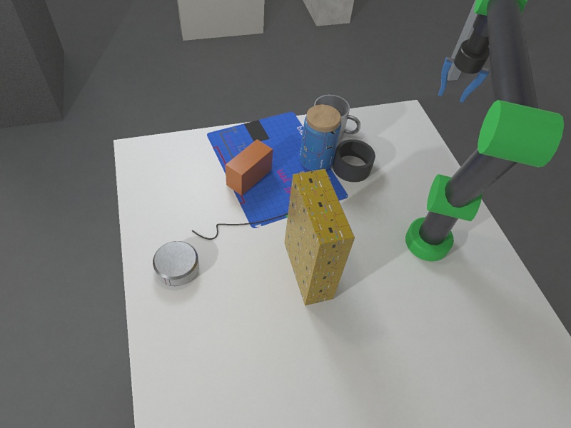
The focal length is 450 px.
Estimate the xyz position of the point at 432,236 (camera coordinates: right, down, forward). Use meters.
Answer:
(0.292, 0.045, 0.903)

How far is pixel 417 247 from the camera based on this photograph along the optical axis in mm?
922

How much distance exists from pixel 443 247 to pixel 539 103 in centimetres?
197.7

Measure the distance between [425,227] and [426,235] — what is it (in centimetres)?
1.7

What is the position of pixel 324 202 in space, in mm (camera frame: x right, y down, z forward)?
(63, -19, 735)

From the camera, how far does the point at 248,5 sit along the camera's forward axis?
98.00 inches

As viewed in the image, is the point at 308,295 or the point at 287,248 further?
the point at 287,248

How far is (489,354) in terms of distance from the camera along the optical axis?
2.726 ft

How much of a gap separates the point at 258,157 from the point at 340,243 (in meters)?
0.360

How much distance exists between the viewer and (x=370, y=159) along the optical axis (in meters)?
1.050

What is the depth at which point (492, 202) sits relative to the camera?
2.015 m

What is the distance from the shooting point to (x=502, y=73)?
661mm

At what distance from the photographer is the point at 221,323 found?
2.725 feet

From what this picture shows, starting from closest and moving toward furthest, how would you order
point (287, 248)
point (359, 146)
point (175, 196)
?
point (287, 248) < point (175, 196) < point (359, 146)

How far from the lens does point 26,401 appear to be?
1406mm

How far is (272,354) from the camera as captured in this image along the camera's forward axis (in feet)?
2.634

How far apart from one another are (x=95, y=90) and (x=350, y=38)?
4.788 ft

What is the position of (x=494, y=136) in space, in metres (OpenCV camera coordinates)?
(0.262, -0.097, 0.569)

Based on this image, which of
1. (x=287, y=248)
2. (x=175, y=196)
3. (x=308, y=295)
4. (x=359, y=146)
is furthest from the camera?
(x=359, y=146)

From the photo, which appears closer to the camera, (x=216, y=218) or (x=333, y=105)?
(x=216, y=218)

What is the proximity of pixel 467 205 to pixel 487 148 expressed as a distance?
0.236 m

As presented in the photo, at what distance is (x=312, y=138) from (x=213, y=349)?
0.476 m

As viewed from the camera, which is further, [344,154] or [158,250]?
[344,154]
